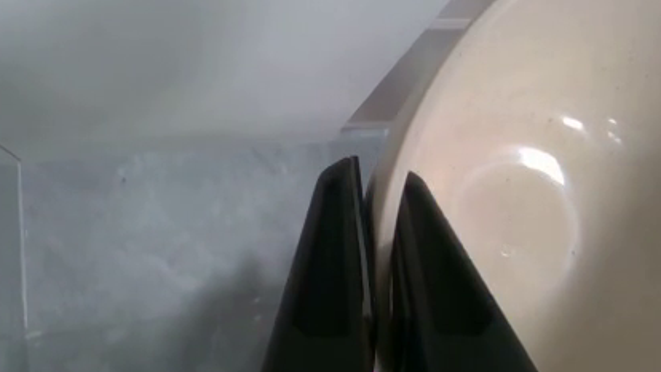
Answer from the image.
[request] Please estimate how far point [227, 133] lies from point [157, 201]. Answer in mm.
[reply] 206 mm
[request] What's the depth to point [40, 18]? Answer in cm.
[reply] 31 cm
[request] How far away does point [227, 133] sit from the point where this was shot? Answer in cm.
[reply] 62 cm
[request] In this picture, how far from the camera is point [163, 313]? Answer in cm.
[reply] 73 cm
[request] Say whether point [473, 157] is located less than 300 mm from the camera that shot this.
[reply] yes
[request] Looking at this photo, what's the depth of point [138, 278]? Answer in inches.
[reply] 29 in
